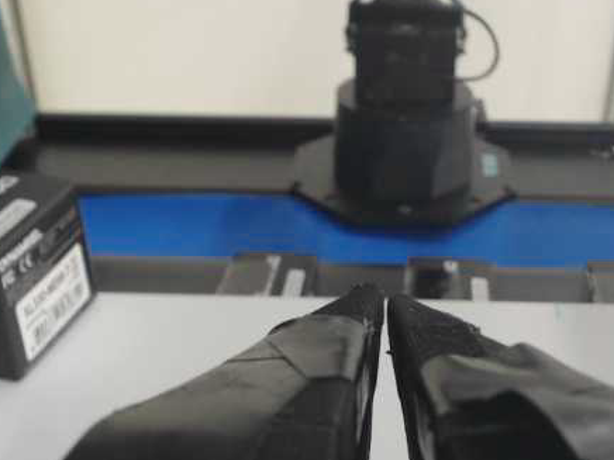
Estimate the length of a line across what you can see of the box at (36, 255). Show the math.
Actual size ≈ 6.9 cm
Edges: (36, 175), (36, 360)
Size in pixels = 360 − 175 = 185 px
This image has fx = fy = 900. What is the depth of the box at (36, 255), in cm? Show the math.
Depth = focal length × actual size ÷ size in pixels = 900 × 6.9 ÷ 185 = 33.6 cm
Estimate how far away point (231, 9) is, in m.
1.469
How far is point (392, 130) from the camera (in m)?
0.722
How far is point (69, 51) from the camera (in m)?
1.518
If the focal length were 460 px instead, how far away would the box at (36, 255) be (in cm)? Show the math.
Depth = focal length × actual size ÷ size in pixels = 460 × 6.9 ÷ 185 = 17.2 cm
